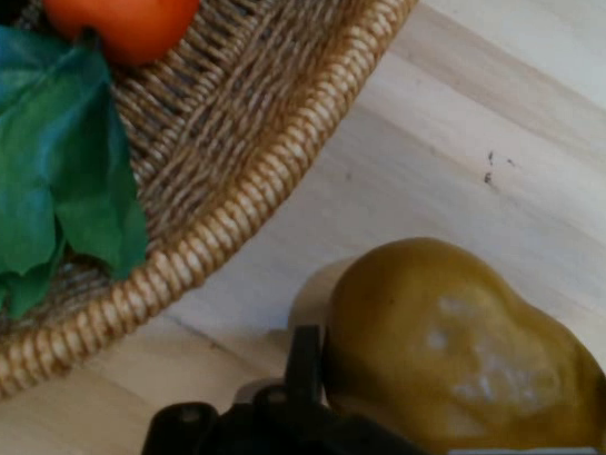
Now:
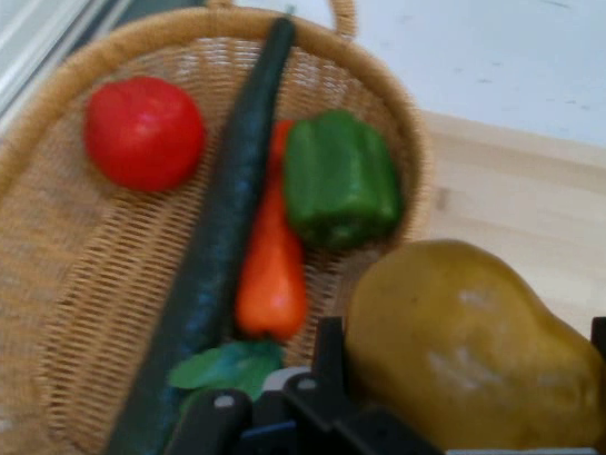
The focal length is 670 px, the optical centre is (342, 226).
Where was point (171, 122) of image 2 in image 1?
out of view
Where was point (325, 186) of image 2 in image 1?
out of view
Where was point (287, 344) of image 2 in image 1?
[144, 78]
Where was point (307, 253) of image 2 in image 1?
out of view
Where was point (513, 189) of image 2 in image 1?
out of view
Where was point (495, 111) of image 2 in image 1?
out of view
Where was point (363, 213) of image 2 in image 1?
out of view
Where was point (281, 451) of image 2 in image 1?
moved
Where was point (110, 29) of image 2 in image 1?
out of view
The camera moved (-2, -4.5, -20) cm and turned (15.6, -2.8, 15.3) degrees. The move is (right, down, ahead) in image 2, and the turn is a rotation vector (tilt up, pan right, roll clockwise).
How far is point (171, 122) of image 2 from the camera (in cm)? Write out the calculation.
In image 1: out of view, so can't triangulate
Depth ≈ 43.3 cm
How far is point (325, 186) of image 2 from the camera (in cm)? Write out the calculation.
In image 1: out of view, so can't triangulate
Depth ≈ 39.9 cm
